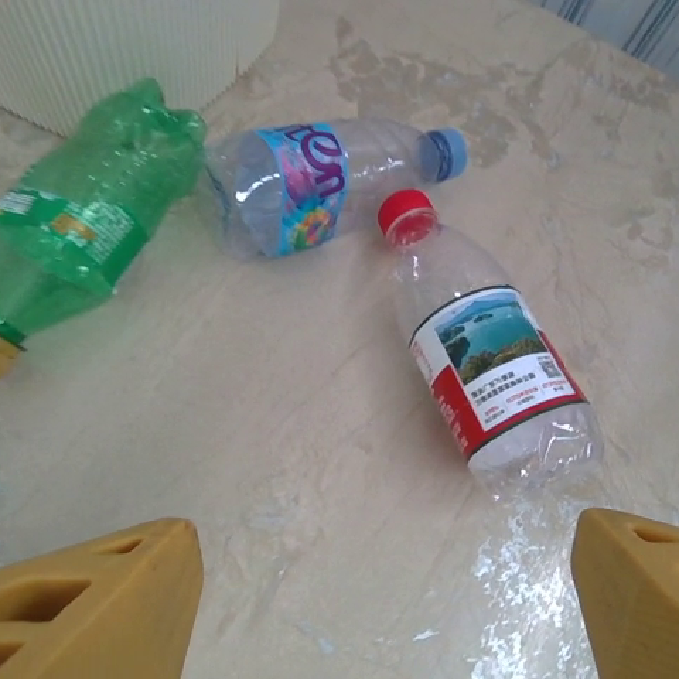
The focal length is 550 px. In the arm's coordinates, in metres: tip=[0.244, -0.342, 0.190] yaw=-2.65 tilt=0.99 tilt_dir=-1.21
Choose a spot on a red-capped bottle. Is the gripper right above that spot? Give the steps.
Red-capped bottle: pixel (495, 375)
Going straight down, the gripper lands at: (303, 604)
Error right in the image ≈ 0.071 m
Error up in the image ≈ 0.088 m
Image right, in the arm's axes = (cos(yaw), sin(yaw)) = (cos(-2.65), sin(-2.65)) = (-0.882, -0.472)
Image up, in the arm's axes = (-sin(yaw), cos(yaw)) = (0.472, -0.882)
Move = error right × image right + error up × image up = 0.071 × (-0.882, -0.472) + 0.088 × (0.472, -0.882) = (-0.021, -0.111) m
Goal = tip + move = (0.244, -0.342) + (-0.021, -0.111) = (0.223, -0.453) m
Length of the move = √((-0.021)² + (-0.111)²) = 0.113 m
Lined up (within 0.02 m)? 0.113 ≥ 0.02, so no
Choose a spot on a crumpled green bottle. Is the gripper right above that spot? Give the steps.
Crumpled green bottle: pixel (71, 239)
Going straight down, the gripper lands at: (303, 604)
Error right in the image ≈ -0.117 m
Error up in the image ≈ 0.137 m
Image right, in the arm's axes = (cos(yaw), sin(yaw)) = (cos(-2.65), sin(-2.65)) = (-0.882, -0.472)
Image up, in the arm's axes = (-sin(yaw), cos(yaw)) = (0.472, -0.882)
Move = error right × image right + error up × image up = -0.117 × (-0.882, -0.472) + 0.137 × (0.472, -0.882) = (0.168, -0.066) m
Goal = tip + move = (0.244, -0.342) + (0.168, -0.066) = (0.412, -0.408) m
Length of the move = √(0.168² + (-0.066)²) = 0.180 m
Lined up (within 0.02 m)? 0.180 ≥ 0.02, so no
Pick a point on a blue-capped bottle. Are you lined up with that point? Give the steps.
Blue-capped bottle: pixel (313, 176)
Going straight down, the gripper lands at: (303, 604)
Error right in the image ≈ -0.015 m
Error up in the image ≈ 0.186 m
Image right, in the arm's axes = (cos(yaw), sin(yaw)) = (cos(-2.65), sin(-2.65)) = (-0.882, -0.472)
Image up, in the arm's axes = (-sin(yaw), cos(yaw)) = (0.472, -0.882)
Move = error right × image right + error up × image up = -0.015 × (-0.882, -0.472) + 0.186 × (0.472, -0.882) = (0.101, -0.157) m
Goal = tip + move = (0.244, -0.342) + (0.101, -0.157) = (0.345, -0.499) m
Length of the move = √(0.101² + (-0.157)²) = 0.187 m
Lined up (within 0.02 m)? 0.187 ≥ 0.02, so no
